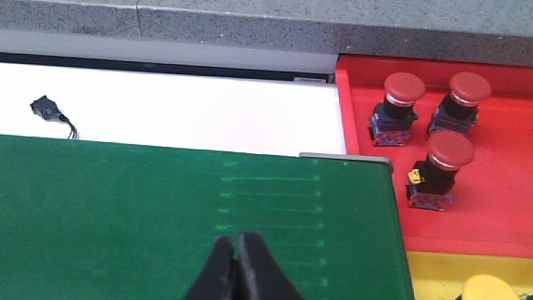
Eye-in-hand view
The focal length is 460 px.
As viewed from the wrist camera, by how much is the yellow tray @ <438, 274> above or below the gripper's line?
=> 0.166m down
To grab the yellow tray @ <438, 274>, do I steer left or right?
=> right
So is the red tray @ <488, 220> closer to the fingertips, or the red button @ <451, 149>?
=> the red button
